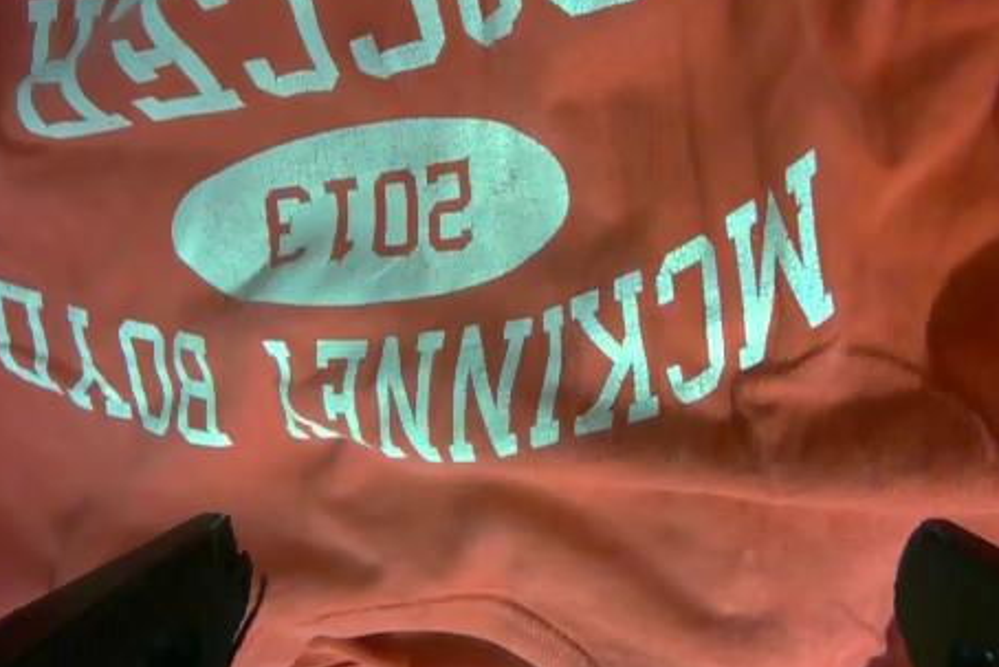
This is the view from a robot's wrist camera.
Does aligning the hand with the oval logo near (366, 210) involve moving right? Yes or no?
No

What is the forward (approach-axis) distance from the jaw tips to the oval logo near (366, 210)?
14.9 cm

